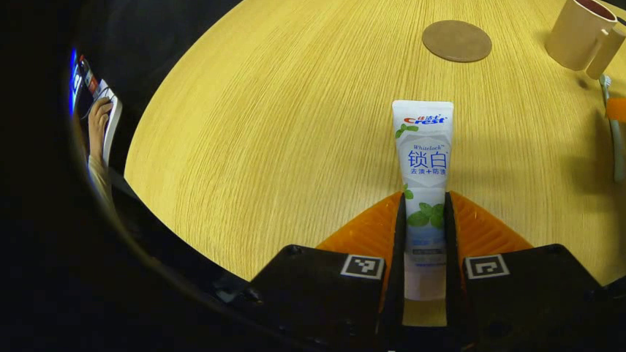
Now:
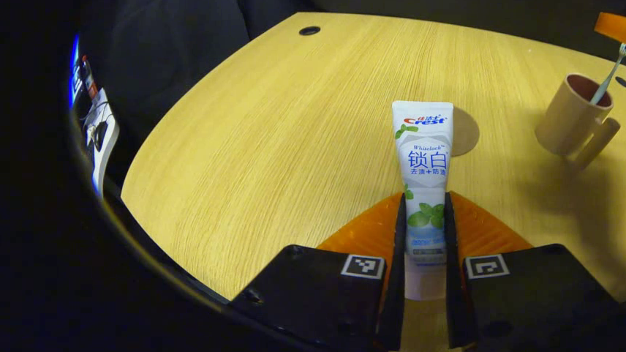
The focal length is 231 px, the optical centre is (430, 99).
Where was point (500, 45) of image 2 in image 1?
out of view
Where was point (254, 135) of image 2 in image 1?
[266, 65]
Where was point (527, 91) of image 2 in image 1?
[532, 17]
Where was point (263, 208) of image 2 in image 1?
[278, 131]
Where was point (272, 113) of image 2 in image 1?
[284, 43]
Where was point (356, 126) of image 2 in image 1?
[372, 43]
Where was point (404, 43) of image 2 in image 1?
out of view
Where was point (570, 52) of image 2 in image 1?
out of view
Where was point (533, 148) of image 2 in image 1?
[545, 61]
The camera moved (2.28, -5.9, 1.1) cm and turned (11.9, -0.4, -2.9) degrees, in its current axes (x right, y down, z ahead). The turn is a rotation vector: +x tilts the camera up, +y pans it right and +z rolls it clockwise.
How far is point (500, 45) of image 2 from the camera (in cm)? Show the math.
Same point in image 1: out of view, so can't triangulate
Depth by eye: about 47.5 cm
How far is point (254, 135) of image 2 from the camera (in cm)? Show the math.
Same point in image 1: (266, 65)
Lens distortion: too large to triangulate
Depth by eye: about 22.3 cm
